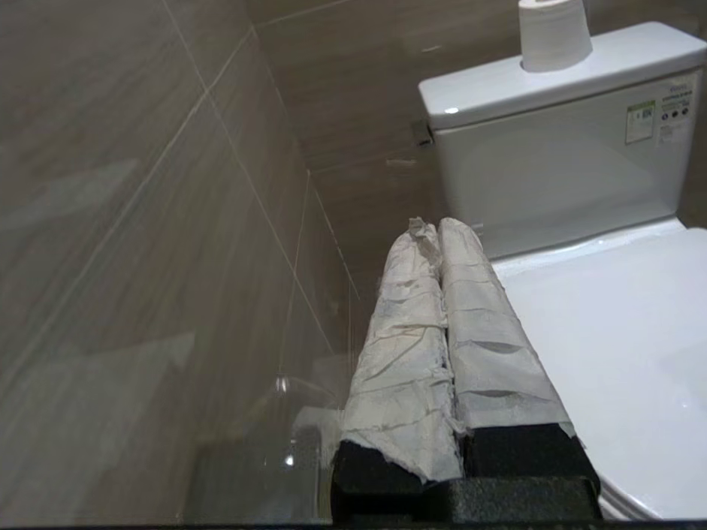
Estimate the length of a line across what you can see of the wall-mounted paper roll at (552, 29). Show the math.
Real size ≈ 9.7 cm
Edges: (521, 36), (586, 23)
Size in the image = √((586 − 521)² + (36 − 23)²) = 66 px
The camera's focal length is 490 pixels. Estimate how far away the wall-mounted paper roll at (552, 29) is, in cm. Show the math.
Distance from the camera = focal length × real size ÷ size in the image = 490 × 9.7 ÷ 66 = 72.0 cm
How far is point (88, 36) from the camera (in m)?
0.367
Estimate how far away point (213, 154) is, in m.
0.567
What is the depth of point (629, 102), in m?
0.736
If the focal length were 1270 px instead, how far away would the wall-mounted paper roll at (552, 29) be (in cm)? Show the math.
Distance from the camera = focal length × real size ÷ size in the image = 1270 × 9.7 ÷ 66 = 186.7 cm
